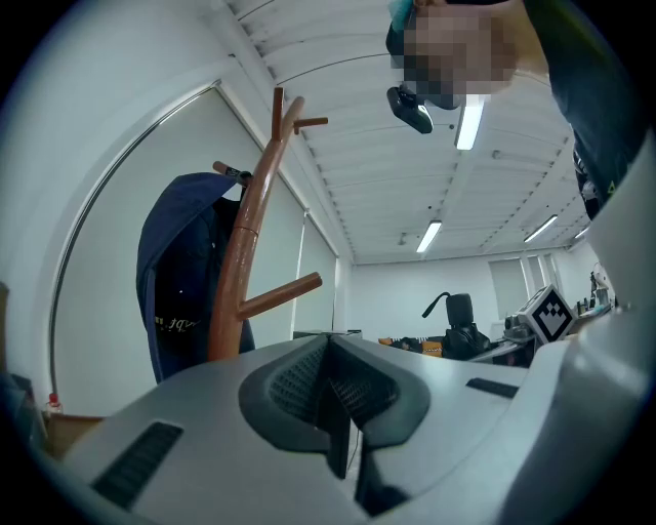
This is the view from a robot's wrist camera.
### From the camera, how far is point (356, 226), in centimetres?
311.7 centimetres.

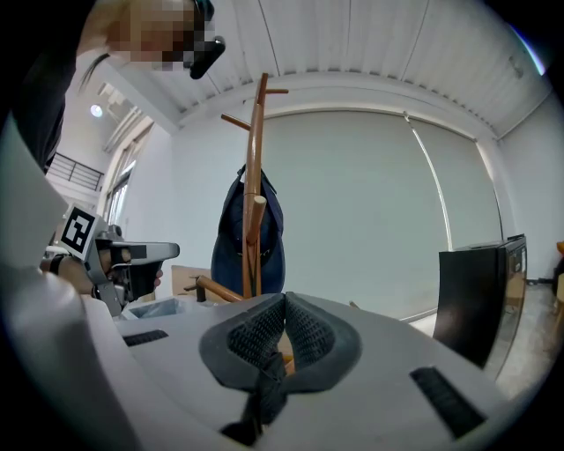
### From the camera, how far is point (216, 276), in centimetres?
22.2 centimetres.

